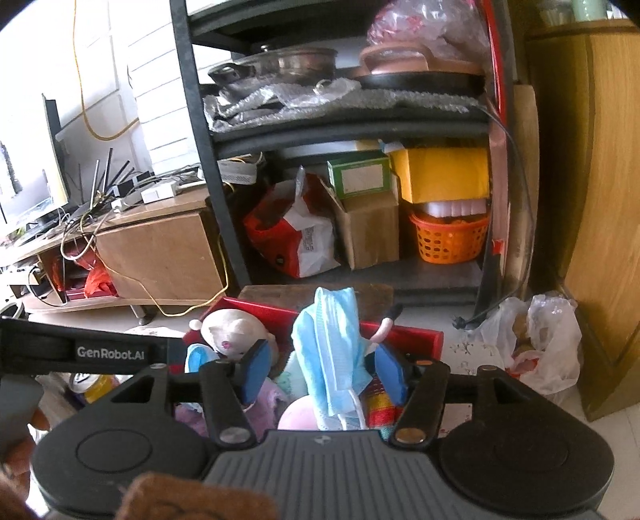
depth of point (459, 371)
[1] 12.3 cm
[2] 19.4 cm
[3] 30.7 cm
3
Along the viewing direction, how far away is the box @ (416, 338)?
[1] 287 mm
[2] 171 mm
1
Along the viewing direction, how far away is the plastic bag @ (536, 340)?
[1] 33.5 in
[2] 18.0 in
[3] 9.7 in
2
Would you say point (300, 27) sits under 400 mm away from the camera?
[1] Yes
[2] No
2
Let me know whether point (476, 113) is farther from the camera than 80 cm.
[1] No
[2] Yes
1
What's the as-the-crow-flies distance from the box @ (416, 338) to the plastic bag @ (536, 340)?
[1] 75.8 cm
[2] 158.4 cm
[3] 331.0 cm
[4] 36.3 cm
4
